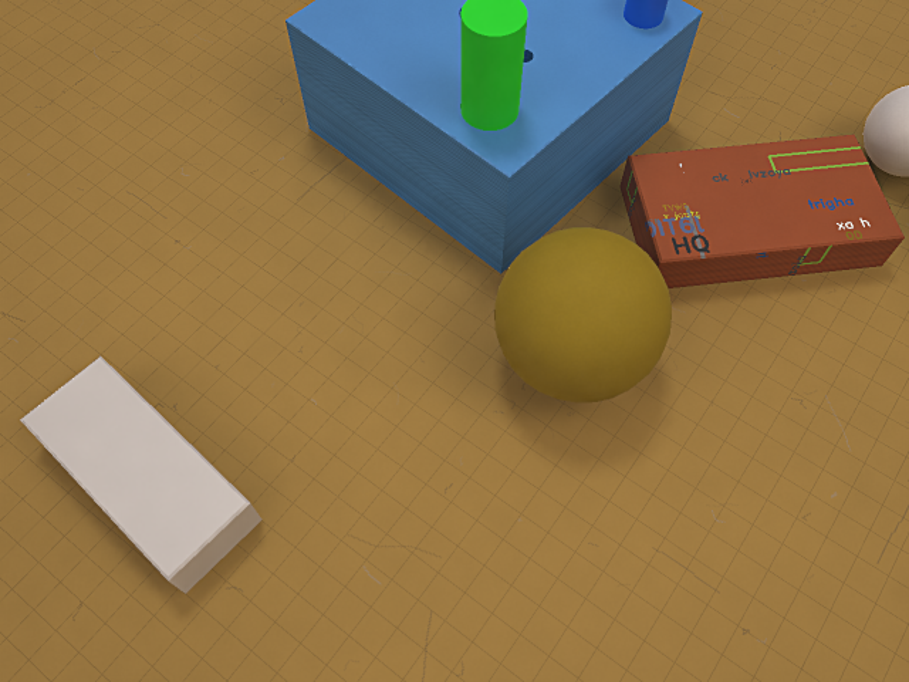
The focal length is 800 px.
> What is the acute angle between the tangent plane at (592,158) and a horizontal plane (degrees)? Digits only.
90
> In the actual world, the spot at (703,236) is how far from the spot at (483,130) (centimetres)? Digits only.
8.9
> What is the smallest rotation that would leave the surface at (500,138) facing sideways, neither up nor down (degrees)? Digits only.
90
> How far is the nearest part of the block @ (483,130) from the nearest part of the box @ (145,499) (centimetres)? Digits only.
12.3
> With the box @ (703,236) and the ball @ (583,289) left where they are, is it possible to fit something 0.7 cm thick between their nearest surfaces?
Yep
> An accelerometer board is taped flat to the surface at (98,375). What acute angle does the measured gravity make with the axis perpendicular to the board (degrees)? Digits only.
0
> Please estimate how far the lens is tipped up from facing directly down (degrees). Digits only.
29
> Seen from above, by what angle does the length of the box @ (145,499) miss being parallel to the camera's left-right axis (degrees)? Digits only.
42
